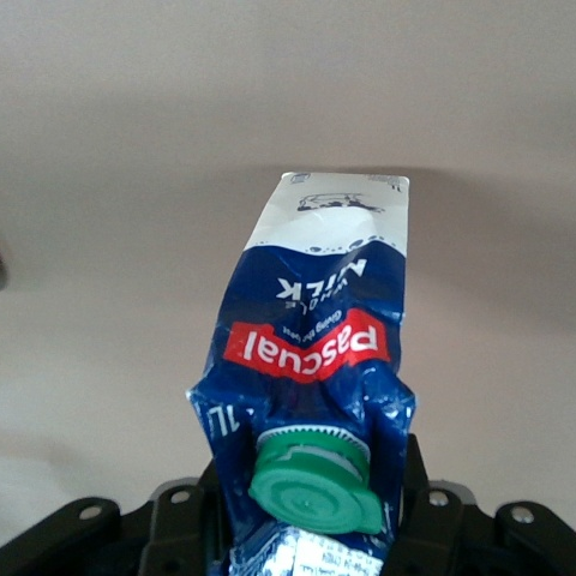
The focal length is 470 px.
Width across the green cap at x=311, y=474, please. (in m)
0.031
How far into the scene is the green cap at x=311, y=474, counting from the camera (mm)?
115
